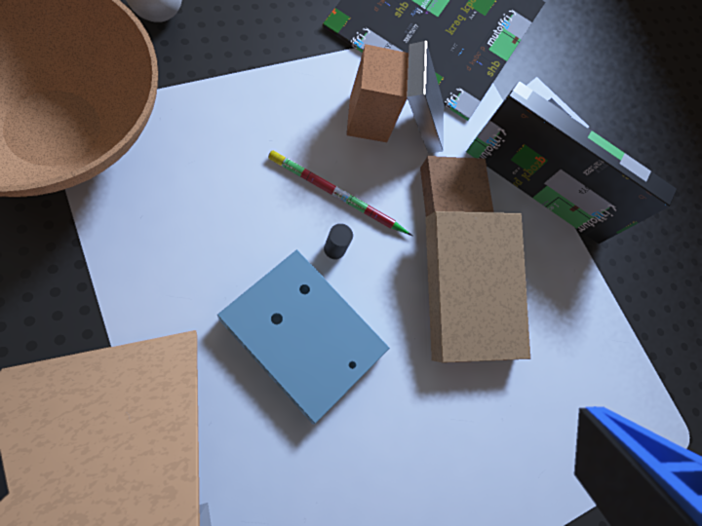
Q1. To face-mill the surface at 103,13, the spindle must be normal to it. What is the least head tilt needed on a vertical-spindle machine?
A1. 66 deg

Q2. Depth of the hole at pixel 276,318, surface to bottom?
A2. 7mm

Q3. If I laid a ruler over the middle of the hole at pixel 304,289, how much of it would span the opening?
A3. 8mm

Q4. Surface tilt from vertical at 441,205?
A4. 90 deg

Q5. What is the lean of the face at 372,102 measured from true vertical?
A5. 0 deg

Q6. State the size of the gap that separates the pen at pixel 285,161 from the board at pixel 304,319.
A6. 59mm

